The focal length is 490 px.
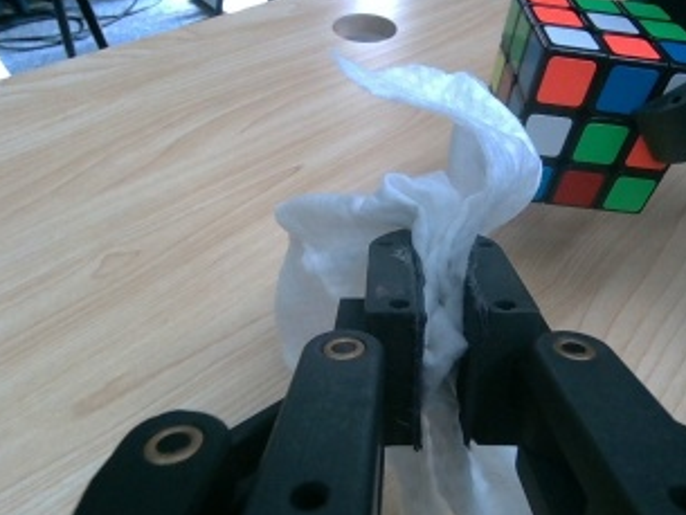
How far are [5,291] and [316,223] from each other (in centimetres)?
16.3

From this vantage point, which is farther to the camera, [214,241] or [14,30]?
[14,30]

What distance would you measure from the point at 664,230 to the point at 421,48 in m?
0.214

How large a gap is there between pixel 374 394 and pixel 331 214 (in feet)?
0.212

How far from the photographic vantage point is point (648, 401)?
2.25 inches

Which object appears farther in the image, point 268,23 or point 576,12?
point 268,23

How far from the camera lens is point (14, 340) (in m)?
0.199

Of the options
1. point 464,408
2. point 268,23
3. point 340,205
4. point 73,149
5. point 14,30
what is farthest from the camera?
point 14,30

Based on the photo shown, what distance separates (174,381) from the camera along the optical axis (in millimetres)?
186

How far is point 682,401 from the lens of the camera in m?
0.173

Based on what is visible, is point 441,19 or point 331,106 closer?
point 331,106

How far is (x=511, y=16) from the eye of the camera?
0.172 meters

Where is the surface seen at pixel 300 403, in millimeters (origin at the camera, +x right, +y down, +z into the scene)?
(-5, 18, 61)

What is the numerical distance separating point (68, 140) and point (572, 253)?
0.274 meters

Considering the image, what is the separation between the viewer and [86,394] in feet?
0.601

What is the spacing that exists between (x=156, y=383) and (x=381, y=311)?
5.35 inches

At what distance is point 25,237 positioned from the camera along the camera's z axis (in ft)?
0.771

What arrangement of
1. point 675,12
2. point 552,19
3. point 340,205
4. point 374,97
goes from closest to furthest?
1. point 340,205
2. point 552,19
3. point 675,12
4. point 374,97

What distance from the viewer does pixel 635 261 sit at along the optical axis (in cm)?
21.9

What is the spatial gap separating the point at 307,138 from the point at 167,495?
0.250 metres

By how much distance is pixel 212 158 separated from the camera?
0.271 meters

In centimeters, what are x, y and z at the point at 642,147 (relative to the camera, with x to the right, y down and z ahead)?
(9.8, -3.6, 15.1)

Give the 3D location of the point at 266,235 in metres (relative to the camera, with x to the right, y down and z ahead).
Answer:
(-0.035, -0.011, 0.233)
